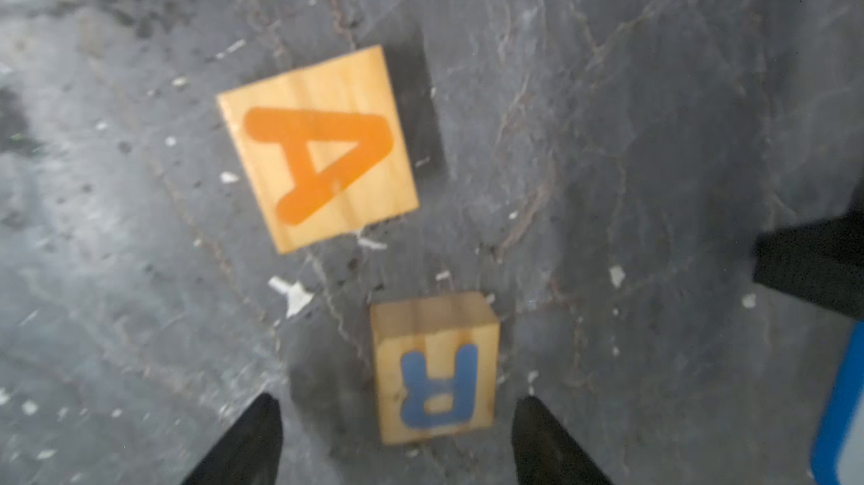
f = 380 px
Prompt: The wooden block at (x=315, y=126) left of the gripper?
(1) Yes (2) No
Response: (1)

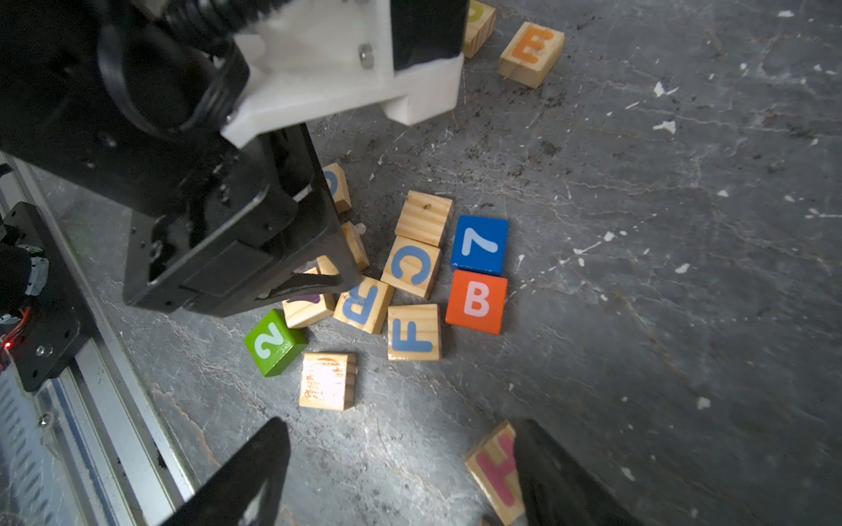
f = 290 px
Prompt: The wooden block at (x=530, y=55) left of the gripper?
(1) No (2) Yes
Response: (1)

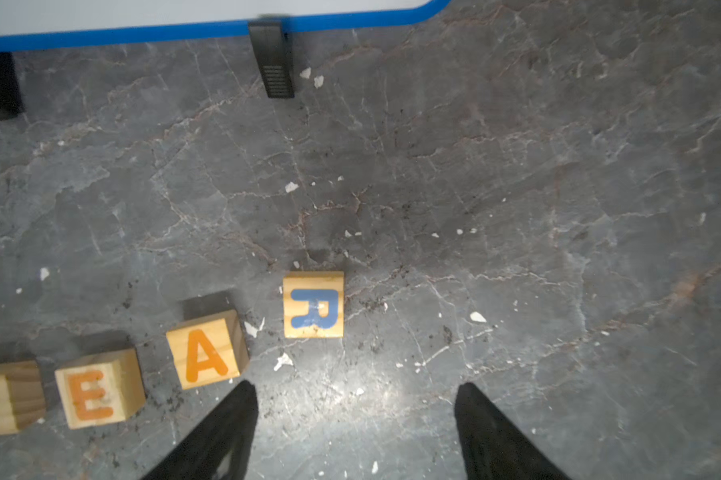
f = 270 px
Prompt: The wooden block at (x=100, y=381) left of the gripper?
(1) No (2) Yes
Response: (2)

